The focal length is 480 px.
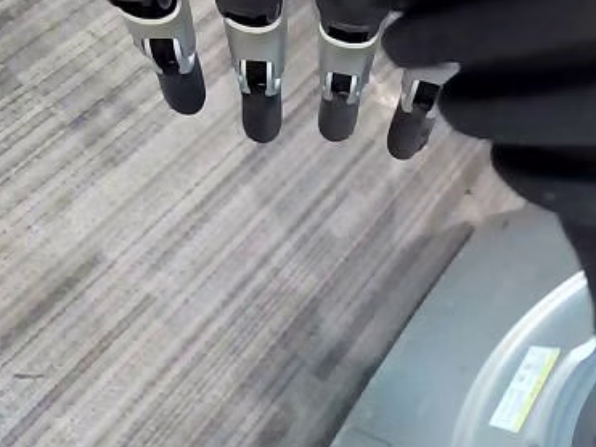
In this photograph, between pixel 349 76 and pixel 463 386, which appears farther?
pixel 463 386

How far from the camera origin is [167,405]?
22.06 inches

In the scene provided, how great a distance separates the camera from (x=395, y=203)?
2.300 feet

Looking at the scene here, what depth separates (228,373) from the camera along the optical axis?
0.587 metres

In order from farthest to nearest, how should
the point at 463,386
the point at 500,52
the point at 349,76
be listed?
the point at 463,386 → the point at 349,76 → the point at 500,52

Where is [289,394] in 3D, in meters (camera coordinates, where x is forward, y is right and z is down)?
(0.608, -0.008, 0.213)

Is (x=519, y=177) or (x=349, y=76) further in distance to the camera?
(x=349, y=76)

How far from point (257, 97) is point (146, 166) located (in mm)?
439

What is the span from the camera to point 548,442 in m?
0.359

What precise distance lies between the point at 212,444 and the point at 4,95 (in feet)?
1.426

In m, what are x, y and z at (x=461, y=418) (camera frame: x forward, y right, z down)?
(0.443, 0.155, 0.185)

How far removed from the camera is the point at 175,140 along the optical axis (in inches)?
23.66

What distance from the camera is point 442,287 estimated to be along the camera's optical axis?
648mm

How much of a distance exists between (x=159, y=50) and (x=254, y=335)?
1.623 feet

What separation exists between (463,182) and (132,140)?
18.97 inches

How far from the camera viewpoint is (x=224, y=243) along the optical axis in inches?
23.86

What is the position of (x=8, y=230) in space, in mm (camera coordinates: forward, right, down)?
(532, -287, 8)

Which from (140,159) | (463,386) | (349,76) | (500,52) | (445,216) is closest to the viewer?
(500,52)

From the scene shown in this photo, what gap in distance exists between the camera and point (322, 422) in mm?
617

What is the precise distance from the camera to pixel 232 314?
1.960 feet

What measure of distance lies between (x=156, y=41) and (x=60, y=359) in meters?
0.480

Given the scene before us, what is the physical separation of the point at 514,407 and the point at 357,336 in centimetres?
27.0

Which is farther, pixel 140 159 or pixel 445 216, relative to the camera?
pixel 445 216
